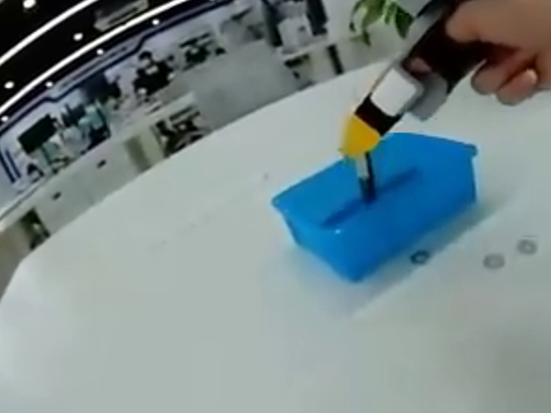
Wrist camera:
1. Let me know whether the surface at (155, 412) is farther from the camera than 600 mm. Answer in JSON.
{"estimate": false}
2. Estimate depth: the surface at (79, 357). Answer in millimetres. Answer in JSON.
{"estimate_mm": 400}
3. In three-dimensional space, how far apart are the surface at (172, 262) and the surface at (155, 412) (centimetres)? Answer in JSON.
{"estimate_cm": 23.3}
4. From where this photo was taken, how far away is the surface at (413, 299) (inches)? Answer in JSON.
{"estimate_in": 10.5}
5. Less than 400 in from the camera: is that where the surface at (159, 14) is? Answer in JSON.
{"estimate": true}
